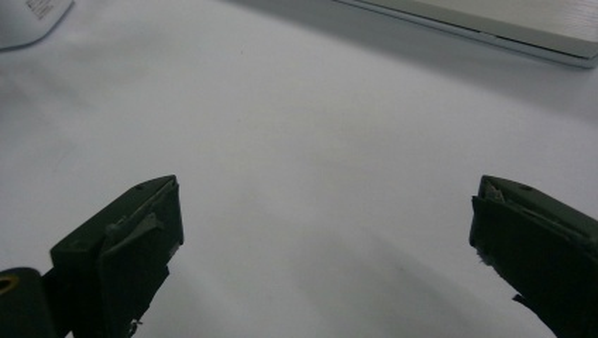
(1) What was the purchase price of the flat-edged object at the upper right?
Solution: The price of that object cannot be determined from the photo.
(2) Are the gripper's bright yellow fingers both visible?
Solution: Both are visible, but they are black.
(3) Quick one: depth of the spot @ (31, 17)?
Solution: 29.0 centimeters
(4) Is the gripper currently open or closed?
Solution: The gripper is open, with its two fingers held well apart.
